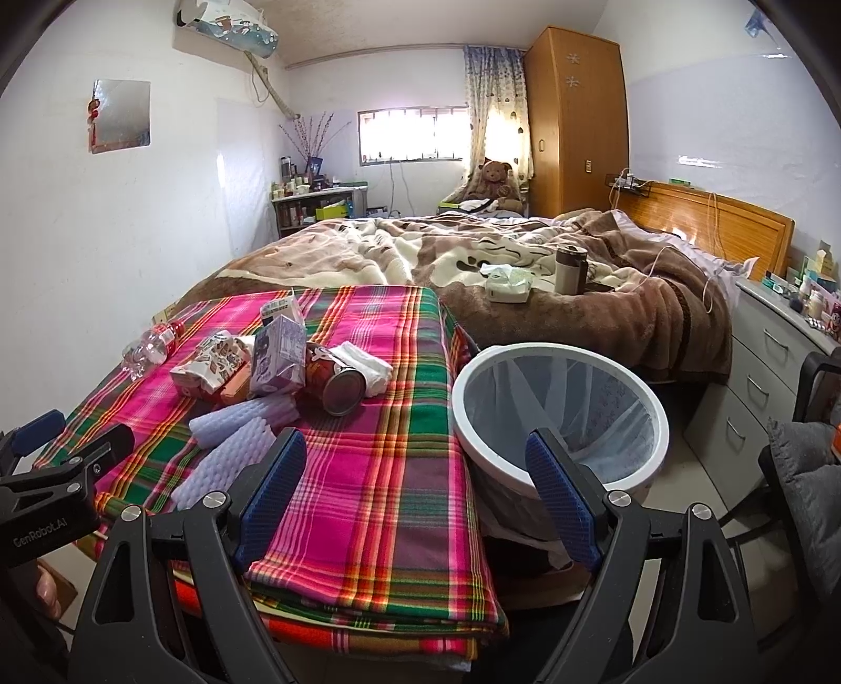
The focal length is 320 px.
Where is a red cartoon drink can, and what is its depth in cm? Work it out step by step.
Position in the image: (334, 383)
Endpoints: (306, 365), (359, 403)
Apparent size = sqrt((359 - 306)^2 + (403 - 365)^2) = 65 px
Real size: about 6.4 cm
Distance from the camera = focal length * real size / apparent size = 320 * 6.4 / 65 = 31.5 cm
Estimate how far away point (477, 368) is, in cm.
36.3
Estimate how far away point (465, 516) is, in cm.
21.0
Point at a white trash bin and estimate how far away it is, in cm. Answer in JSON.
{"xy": [611, 423], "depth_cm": 35.5}
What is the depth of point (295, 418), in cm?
29.6
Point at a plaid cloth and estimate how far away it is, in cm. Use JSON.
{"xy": [375, 559], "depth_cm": 17.8}
